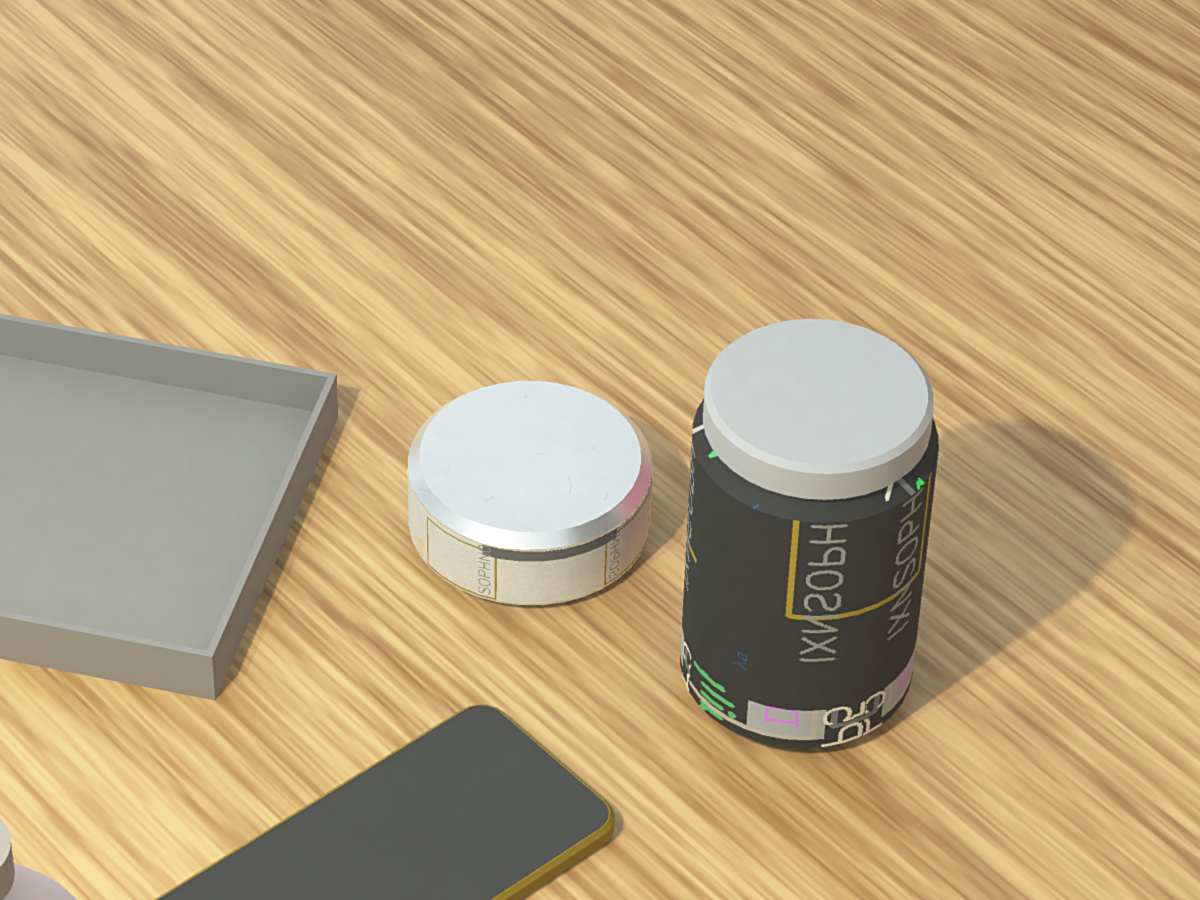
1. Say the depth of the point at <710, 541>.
Seen from the camera, the point at <710, 541> lies at a depth of 118 centimeters.
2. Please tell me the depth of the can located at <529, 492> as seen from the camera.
The can located at <529, 492> lies at roughly 126 centimeters from the camera.
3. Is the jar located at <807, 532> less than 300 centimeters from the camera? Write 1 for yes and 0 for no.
1
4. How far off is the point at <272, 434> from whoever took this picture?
The point at <272, 434> is at a depth of 133 centimeters.
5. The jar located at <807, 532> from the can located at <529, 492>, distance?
The jar located at <807, 532> and the can located at <529, 492> sit about 14 centimeters from each other.
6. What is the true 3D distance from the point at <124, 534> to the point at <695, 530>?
The distance from the point at <124, 534> to the point at <695, 530> is 22 centimeters.
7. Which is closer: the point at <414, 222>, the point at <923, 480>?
The point at <414, 222> and the point at <923, 480> differ in depth, and the closer of them is the point at <923, 480>.
